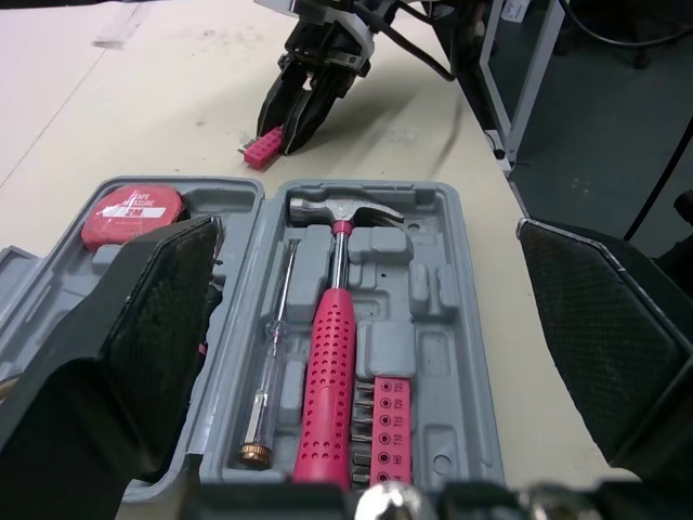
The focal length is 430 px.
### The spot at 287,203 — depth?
Roughly 0.279 metres

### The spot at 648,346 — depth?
Roughly 0.059 metres

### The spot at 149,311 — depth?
Roughly 0.065 metres

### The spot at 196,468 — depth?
Roughly 0.175 metres

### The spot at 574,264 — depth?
Roughly 0.076 metres

